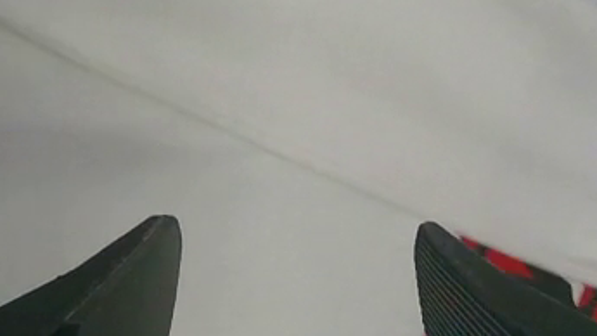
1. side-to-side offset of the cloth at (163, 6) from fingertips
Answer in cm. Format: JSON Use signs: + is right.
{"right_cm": -4.2}
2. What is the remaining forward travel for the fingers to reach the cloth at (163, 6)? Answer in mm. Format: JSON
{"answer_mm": 93}
